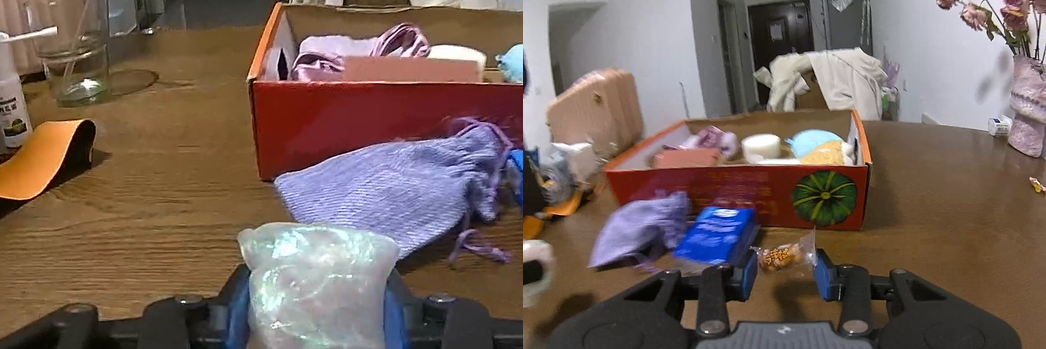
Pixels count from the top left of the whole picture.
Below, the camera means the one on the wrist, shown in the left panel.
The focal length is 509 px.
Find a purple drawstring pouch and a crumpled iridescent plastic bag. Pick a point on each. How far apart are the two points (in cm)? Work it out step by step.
Purple drawstring pouch: at (402, 185), depth ≈ 26.4 cm
Crumpled iridescent plastic bag: at (320, 311), depth ≈ 12.5 cm
Gap in the image plane ≈ 4.9 cm
Depth gap = 26.4 - 12.5 = 13.9 cm
Distance = √(gap in the image plane² + depth gap²) = √(4.9² + 13.9²) = 14.7 cm
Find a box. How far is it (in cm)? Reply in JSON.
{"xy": [456, 121], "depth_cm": 30.5}
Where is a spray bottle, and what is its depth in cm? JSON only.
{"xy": [8, 100], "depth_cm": 36.2}
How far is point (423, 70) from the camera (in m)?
0.354
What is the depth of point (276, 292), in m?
0.127
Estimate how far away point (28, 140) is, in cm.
36.1
